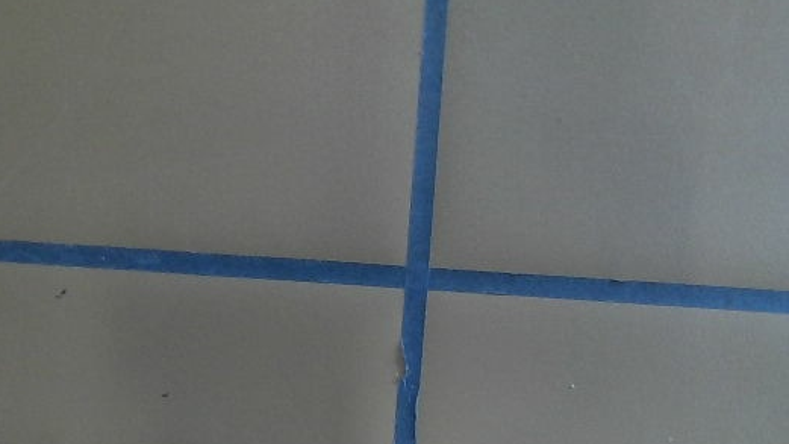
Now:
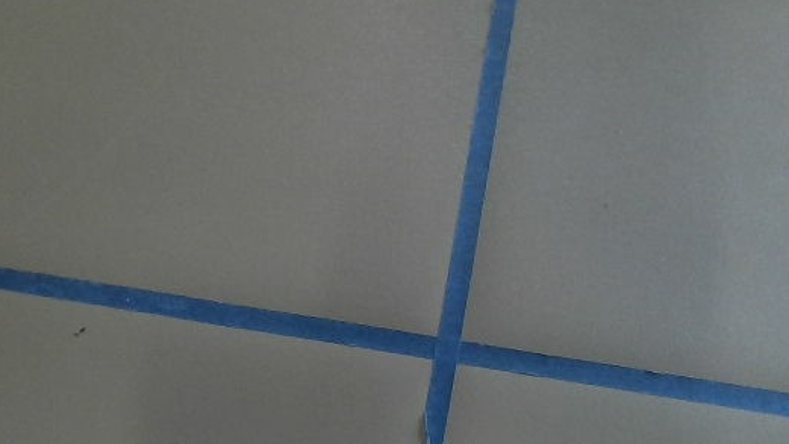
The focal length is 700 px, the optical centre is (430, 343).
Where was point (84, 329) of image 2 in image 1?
[64, 290]
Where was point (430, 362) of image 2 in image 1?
[402, 291]
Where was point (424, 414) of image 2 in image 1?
[401, 341]
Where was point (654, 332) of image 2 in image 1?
[616, 241]
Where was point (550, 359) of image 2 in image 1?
[517, 278]
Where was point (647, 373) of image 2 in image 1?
[612, 282]
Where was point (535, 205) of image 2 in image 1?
[490, 127]
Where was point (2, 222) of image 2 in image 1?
out of view
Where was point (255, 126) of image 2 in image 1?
[206, 74]
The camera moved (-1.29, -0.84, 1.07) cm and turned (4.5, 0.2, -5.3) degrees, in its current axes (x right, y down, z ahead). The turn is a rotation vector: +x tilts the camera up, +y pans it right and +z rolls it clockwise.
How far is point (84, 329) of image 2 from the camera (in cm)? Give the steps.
Same point in image 1: (64, 290)
Lens distortion: small
Without the rotation = (64, 290) rotated by (-4.5, -0.2, 5.3) degrees = (67, 311)
Disparity in y = 311 − 329 = -18 px
Pixels from centre = 311 − 343 = -32 px
Depth = (focal length × move down − pixels from centre × move ahead) / disparity = (700 × (-0.84) − (-32) × 1.07) / (-18) = (-588 − (-34.24)) / (-18) = -553.76 / (-18) = 30.8 cm
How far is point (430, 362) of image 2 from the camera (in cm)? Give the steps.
Same point in image 1: (402, 291)
Lens distortion: small
Without the rotation = (402, 291) rotated by (-4.5, -0.2, 5.3) degrees = (402, 344)
Disparity in x = 402 − 430 = -28 px
Pixels from centre = 402 − 430 = -28 px
Depth = (focal length × move right − pixels from centre × move ahead) / disparity = (700 × (-1.29) − (-28) × 1.07) / (-28) = (-903 − (-29.96)) / (-28) = -873.04 / (-28) = 31.2 cm
